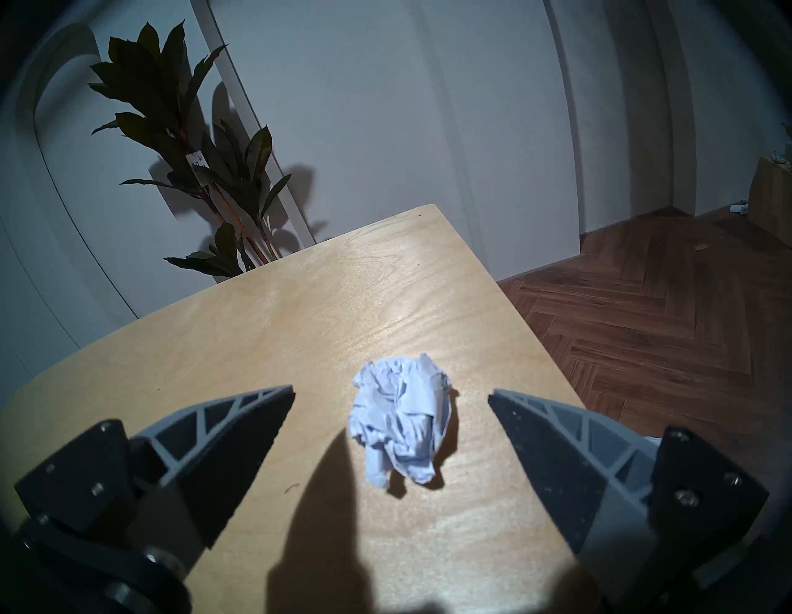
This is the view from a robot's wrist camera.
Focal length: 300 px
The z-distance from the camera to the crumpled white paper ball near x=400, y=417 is 4.3 in.
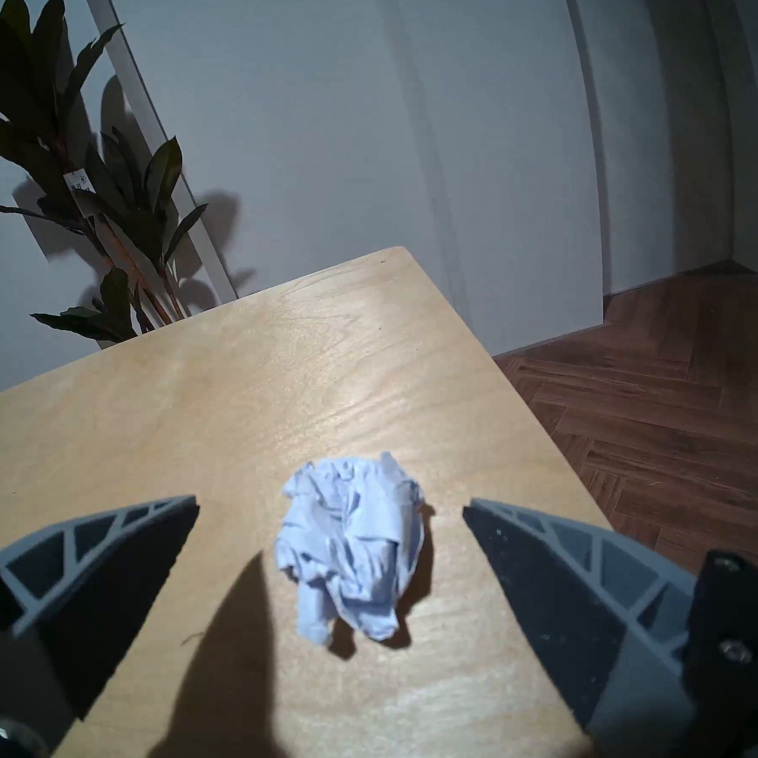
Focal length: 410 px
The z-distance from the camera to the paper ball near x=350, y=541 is 4.1 in.
